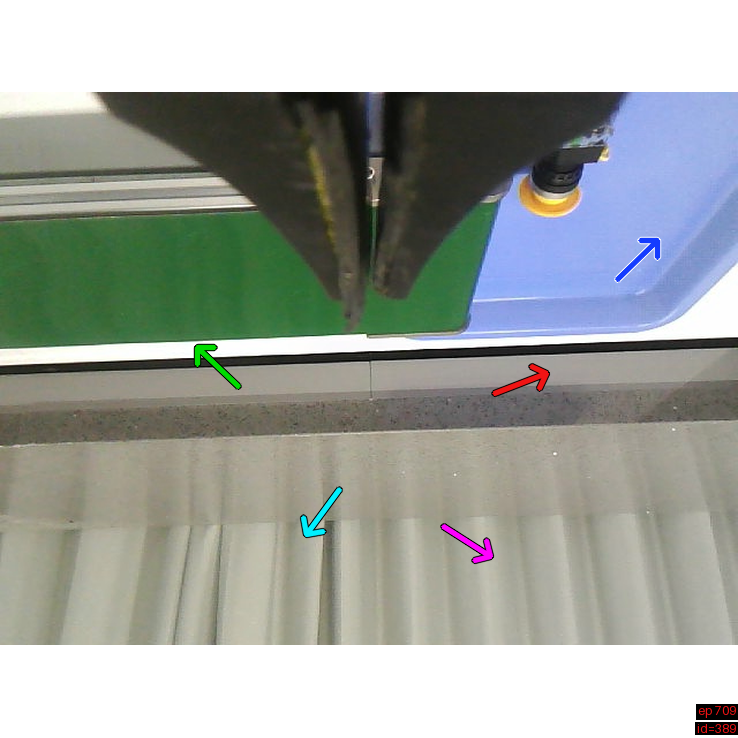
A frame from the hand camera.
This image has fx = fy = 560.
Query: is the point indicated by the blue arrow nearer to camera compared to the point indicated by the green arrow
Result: Yes.
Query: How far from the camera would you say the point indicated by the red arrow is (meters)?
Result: 0.62 m.
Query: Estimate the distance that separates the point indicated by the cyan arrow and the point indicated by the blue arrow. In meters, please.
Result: 0.86 m.
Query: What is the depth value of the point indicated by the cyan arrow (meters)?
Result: 1.12 m.
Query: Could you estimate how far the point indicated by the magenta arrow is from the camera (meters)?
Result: 1.11 m.
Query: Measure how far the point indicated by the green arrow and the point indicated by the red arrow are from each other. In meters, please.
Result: 0.38 m.
